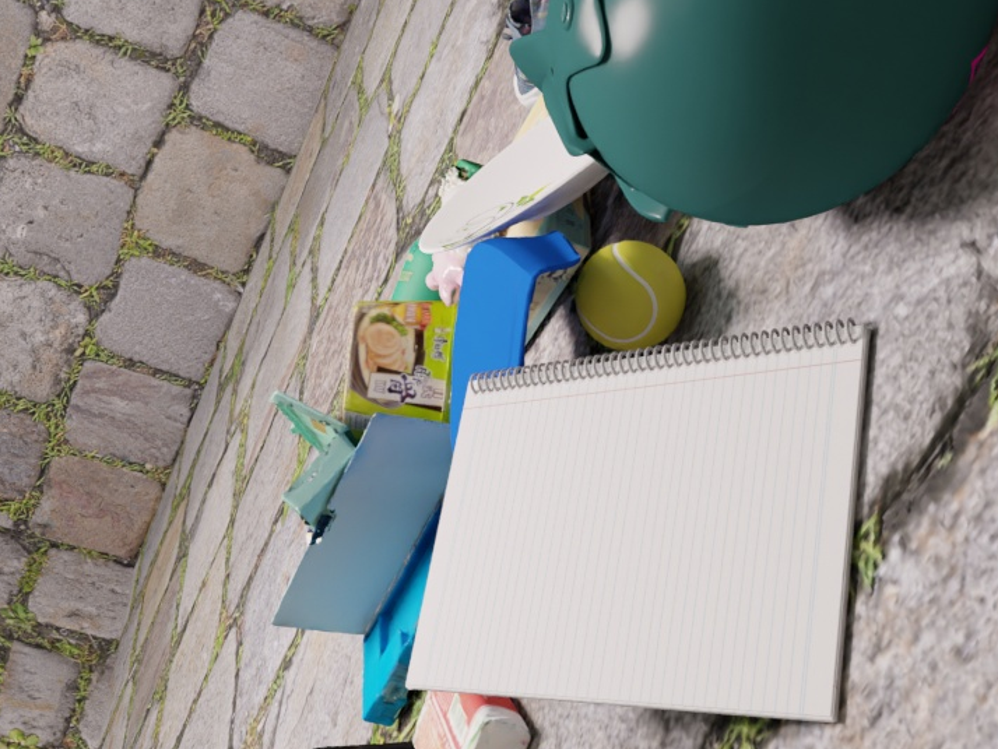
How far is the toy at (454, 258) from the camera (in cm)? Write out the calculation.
Edges: (461, 170), (441, 301)
Physical size ≈ 10.7 cm
Apparent size = √((461 - 441)² + (301 - 170)²) = 133 px
Focal length ≈ 1280 px
Depth = focal length × physical size / apparent size = 1280 × 10.7 / 133 = 103.0 cm
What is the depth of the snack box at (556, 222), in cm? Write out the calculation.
Edges: (542, 100), (528, 347)
Physical size ≈ 19.8 cm
Apparent size = √((542 - 528)² + (347 - 100)²) = 247 px
Depth = focal length × physical size / apparent size = 1280 × 19.8 / 247 = 102.6 cm
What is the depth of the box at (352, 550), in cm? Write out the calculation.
Edges: (431, 419), (365, 720)
Physical size ≈ 23.2 cm
Apparent size = √((431 - 365)² + (720 - 419)²) = 308 px
Depth = focal length × physical size / apparent size = 1280 × 23.2 / 308 = 96.4 cm
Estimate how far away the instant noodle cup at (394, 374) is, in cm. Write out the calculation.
Edges: (360, 301), (360, 431)
Physical size ≈ 10.8 cm
Apparent size = 431 - 301 = 130 px
Depth = focal length × physical size / apparent size = 1280 × 10.8 / 130 = 106.3 cm
